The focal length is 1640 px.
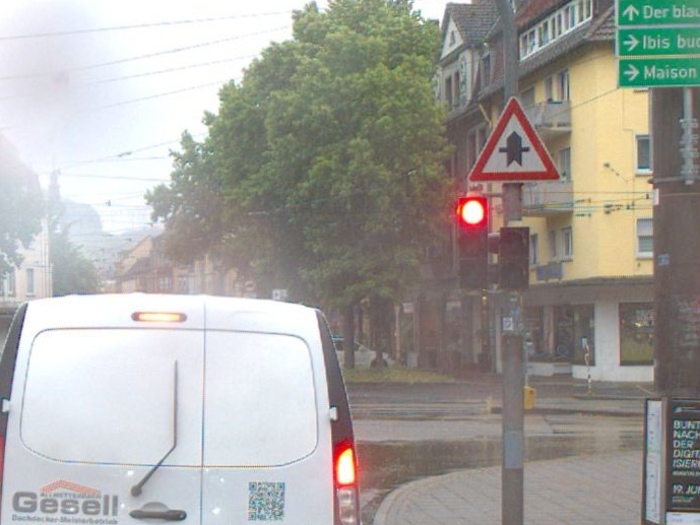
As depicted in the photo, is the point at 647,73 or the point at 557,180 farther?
the point at 557,180

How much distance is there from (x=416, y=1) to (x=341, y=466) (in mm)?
6047

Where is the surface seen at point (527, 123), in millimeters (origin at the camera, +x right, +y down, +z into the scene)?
(1583, -1191, 15124)

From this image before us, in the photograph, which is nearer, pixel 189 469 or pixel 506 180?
pixel 189 469

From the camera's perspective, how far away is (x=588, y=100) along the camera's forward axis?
12.1 metres

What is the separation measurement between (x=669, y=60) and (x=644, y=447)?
2.62 m

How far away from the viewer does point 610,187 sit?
12.1m

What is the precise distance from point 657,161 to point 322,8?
2.63m

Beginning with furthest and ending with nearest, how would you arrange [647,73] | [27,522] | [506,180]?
[506,180], [647,73], [27,522]

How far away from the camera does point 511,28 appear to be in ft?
40.0

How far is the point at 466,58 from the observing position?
40.1ft

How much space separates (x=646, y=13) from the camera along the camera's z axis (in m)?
11.8

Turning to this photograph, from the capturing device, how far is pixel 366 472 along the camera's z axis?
273 inches

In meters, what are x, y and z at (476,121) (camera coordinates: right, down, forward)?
(0.92, -0.98, 12.27)

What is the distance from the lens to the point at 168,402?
6.78 m

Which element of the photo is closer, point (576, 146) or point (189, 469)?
point (189, 469)

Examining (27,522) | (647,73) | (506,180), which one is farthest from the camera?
(506,180)

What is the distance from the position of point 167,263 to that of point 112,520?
1.05 m

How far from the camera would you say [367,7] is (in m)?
12.2

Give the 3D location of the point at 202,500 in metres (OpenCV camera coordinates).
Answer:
(-0.61, 0.94, 6.75)

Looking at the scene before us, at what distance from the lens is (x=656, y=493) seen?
1237 cm

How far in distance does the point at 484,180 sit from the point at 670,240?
3235mm

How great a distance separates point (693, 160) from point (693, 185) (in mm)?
162
